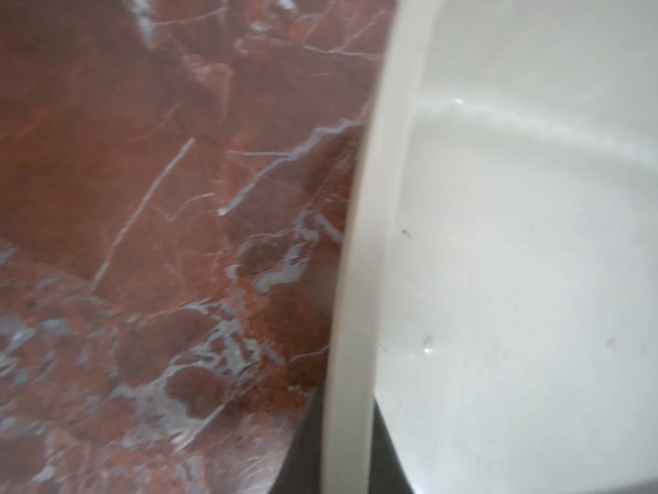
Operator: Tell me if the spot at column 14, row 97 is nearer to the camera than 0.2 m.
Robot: Yes
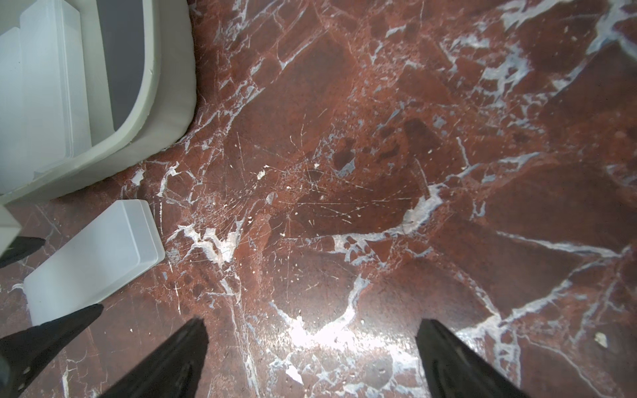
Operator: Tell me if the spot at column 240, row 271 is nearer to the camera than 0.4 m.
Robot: Yes
